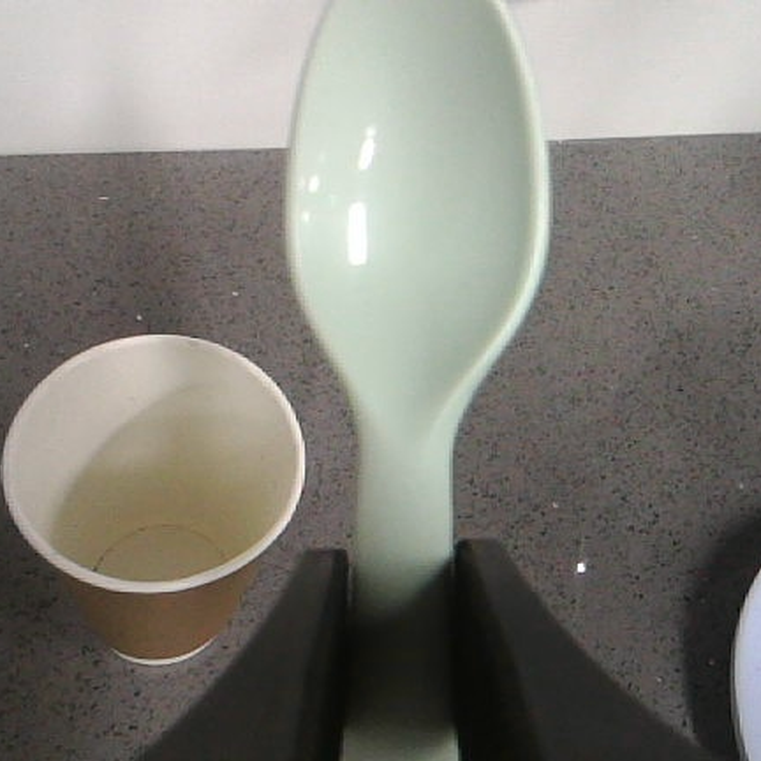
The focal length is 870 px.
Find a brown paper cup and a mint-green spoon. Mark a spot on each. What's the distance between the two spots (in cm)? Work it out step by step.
Brown paper cup: at (155, 499), depth ≈ 35.3 cm
Mint-green spoon: at (416, 231), depth ≈ 11.9 cm
Gap across the image ≈ 12.4 cm
Depth gap = 35.3 − 11.9 = 23.4 cm
Straight-line distance = √(gap across the image² + depth gap²) = √(12.4² + 23.4²) = 26.5 cm
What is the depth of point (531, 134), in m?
0.12
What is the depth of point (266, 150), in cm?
51.7
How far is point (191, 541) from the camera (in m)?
0.37
